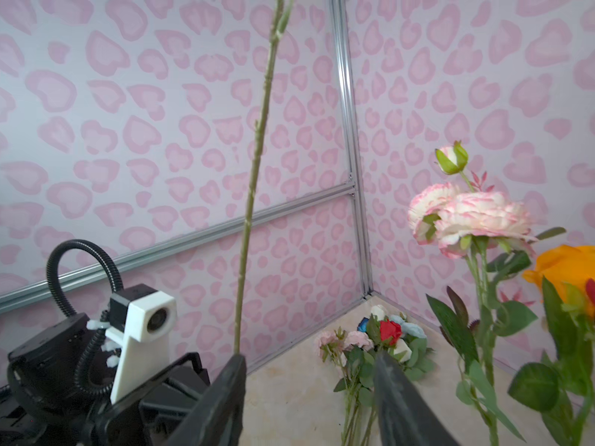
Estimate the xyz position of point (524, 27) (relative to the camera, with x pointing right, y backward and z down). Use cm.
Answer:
(39.4, -41.7, -31.8)

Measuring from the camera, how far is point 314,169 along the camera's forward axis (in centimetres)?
80.0

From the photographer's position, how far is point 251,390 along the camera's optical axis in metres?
0.658

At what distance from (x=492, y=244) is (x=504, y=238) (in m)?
0.011

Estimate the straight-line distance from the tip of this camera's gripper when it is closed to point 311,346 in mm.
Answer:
724

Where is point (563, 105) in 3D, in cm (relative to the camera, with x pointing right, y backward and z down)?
(44.6, -39.9, -18.5)

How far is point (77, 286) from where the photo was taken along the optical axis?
54.3 cm

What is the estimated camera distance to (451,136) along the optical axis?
0.567 meters

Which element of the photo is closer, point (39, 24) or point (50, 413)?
point (50, 413)

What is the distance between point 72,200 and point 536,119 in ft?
3.013

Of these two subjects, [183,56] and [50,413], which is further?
[183,56]

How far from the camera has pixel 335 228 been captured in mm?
880

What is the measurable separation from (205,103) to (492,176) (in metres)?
0.677

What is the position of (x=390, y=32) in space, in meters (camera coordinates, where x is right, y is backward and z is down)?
(0.238, -0.627, -0.455)

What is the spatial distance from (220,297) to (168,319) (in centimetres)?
52.4

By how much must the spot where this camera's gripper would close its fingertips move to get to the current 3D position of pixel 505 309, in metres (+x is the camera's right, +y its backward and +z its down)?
(0.178, -0.114, 0.019)

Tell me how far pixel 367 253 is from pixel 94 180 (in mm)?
818

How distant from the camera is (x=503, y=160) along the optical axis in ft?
1.611

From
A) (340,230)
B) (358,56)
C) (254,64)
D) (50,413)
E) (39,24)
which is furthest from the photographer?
(340,230)

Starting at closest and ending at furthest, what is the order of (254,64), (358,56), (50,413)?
(50,413)
(254,64)
(358,56)

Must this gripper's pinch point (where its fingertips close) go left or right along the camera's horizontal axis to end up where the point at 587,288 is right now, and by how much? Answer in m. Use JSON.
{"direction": "right", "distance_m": 0.219}

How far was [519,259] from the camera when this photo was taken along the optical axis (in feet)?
0.635

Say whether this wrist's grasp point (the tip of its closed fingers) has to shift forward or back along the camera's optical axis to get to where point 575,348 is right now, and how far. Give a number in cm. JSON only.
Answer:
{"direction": "forward", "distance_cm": 9.7}

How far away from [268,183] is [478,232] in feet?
1.965

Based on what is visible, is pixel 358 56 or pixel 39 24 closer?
pixel 39 24

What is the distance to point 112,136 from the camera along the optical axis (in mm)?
555

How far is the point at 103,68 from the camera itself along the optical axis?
1.745ft
